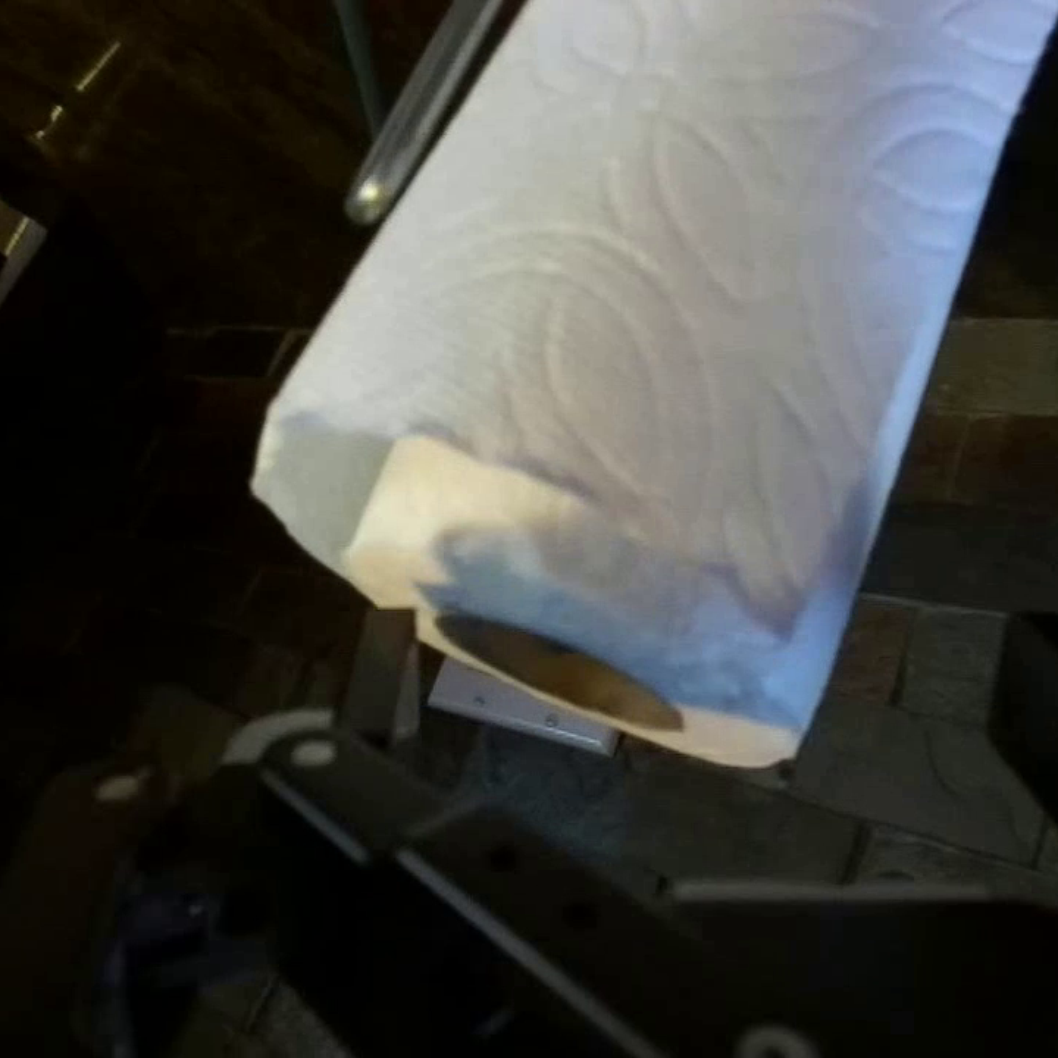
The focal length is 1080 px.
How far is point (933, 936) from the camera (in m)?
0.091
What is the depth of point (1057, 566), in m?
0.458
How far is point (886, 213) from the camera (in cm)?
13.9
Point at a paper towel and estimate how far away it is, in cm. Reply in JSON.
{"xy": [591, 413], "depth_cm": 12.0}
